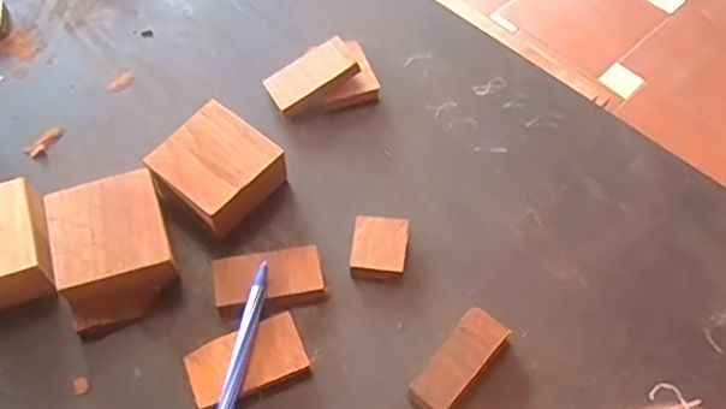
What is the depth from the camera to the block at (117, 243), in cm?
35.7
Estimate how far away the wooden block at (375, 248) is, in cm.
36.7
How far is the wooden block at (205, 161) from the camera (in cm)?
38.1
